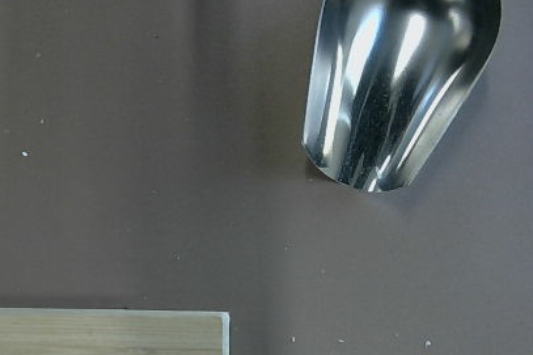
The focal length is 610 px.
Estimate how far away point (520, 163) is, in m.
0.36
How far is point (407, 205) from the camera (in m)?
0.37
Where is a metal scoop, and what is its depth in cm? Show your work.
Pixel: (409, 24)
Opposite edges: (319, 20), (488, 58)
Apparent size = √((488 − 319)² + (58 − 20)²) = 173 px
Physical size ≈ 9.4 cm
Depth = focal length × physical size / apparent size = 610 × 9.4 / 173 = 33.1 cm
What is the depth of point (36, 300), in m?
0.38
